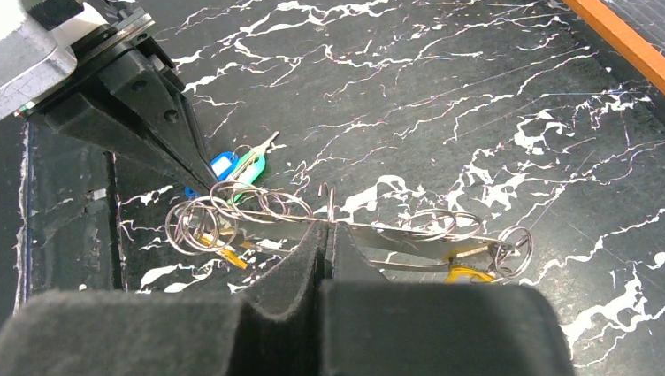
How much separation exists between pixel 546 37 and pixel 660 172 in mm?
144

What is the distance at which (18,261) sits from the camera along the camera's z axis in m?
0.30

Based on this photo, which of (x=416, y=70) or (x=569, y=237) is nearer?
(x=569, y=237)

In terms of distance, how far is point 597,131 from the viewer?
11.16 inches

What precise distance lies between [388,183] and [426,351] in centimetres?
26.0

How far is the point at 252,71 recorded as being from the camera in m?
0.35

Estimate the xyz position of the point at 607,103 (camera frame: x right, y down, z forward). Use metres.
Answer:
(0.219, -0.068, 0.293)

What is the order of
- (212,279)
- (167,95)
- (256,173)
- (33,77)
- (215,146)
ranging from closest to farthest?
(33,77) < (167,95) < (212,279) < (256,173) < (215,146)

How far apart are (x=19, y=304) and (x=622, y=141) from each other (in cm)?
45.9

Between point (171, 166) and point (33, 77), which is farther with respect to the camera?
point (171, 166)

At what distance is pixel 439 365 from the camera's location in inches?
1.16

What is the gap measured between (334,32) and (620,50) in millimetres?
238

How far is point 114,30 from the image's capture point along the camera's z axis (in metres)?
0.19

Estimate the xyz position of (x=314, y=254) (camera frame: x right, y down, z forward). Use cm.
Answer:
(-0.5, 1.8, 10.4)

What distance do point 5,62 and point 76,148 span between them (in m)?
0.23

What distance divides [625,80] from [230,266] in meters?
0.34

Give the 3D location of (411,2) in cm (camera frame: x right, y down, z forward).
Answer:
(7.6, -17.7, 36.0)

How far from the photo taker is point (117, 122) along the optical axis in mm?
210

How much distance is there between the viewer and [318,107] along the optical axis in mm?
323

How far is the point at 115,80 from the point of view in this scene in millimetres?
192

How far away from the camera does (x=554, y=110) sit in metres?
0.29

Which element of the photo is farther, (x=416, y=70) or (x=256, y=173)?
(x=416, y=70)

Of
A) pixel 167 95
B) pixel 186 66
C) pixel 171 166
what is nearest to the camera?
pixel 167 95
